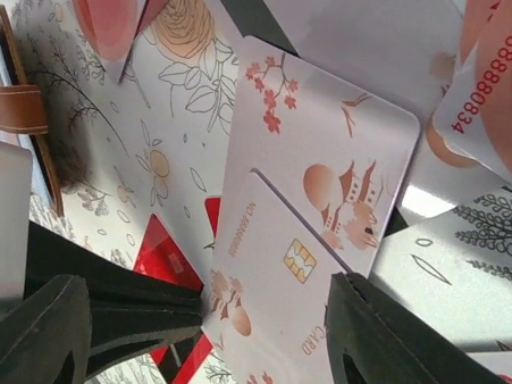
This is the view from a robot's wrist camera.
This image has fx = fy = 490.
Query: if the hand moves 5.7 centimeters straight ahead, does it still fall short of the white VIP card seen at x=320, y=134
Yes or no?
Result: No.
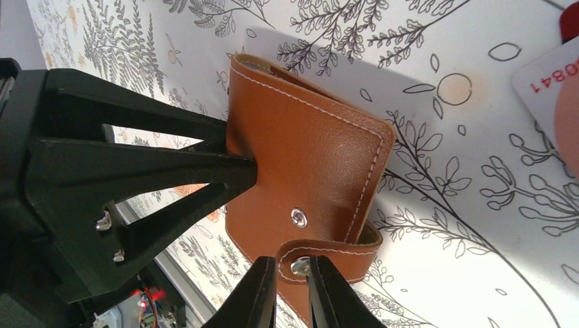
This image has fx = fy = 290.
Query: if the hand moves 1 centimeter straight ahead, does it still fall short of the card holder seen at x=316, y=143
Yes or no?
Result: Yes.
